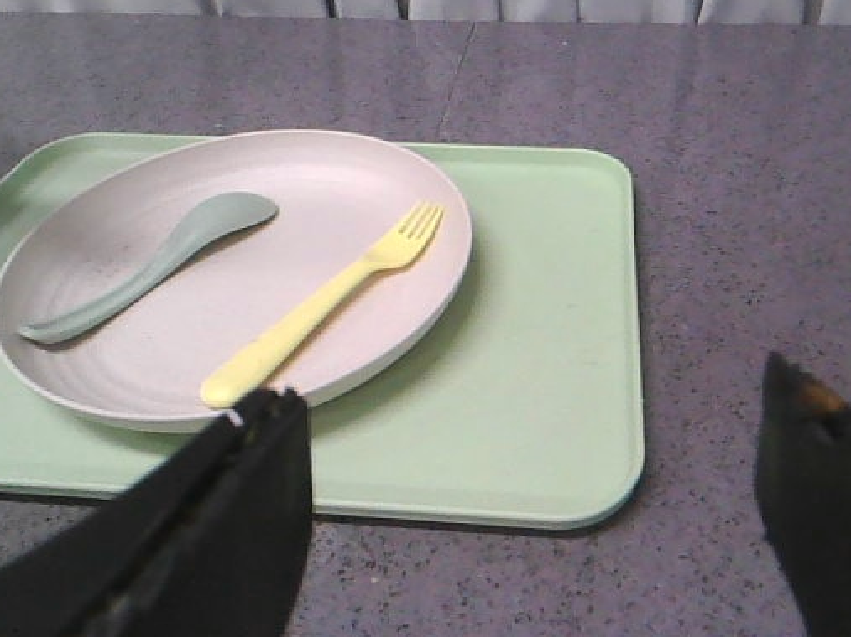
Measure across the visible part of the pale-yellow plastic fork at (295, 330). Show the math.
Real size ≈ 15.6 cm
Edge pixels: (206, 405), (442, 210)
Size in the image = √((442 - 206)² + (405 - 210)²) = 306 px
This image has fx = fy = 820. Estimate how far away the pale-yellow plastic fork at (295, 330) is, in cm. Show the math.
Depth = focal length · real size / size in the image = 820 · 15.6 / 306 = 41.8 cm
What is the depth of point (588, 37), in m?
0.701
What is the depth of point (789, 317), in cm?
40.8
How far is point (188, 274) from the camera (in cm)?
43.6
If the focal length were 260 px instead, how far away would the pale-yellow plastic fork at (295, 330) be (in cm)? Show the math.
Depth = focal length · real size / size in the image = 260 · 15.6 / 306 = 13.3 cm
